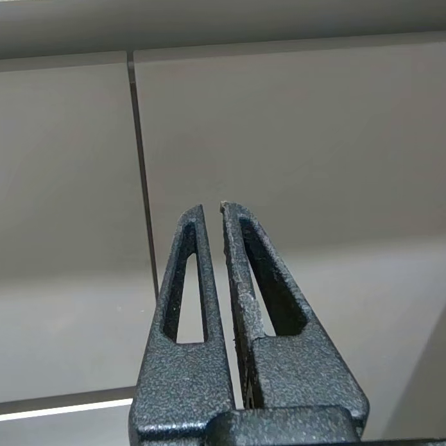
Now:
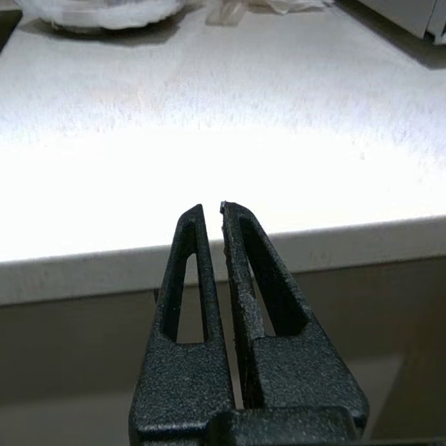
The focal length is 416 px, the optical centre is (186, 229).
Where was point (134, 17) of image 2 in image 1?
out of view
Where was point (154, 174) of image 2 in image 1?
out of view
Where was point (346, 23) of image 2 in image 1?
out of view
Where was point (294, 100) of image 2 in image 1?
out of view
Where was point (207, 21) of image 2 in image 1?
out of view
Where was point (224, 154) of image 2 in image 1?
out of view
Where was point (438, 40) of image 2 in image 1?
out of view
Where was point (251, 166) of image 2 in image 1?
out of view
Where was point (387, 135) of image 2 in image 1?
out of view
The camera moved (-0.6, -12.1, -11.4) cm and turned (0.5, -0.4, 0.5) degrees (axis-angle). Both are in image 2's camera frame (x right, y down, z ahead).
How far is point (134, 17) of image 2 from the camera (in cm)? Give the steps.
Match in image 1: out of view, so can't triangulate
Depth ~ 47.3 cm
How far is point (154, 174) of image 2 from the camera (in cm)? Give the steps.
Match in image 1: out of view, so can't triangulate
Depth ~ 29.6 cm
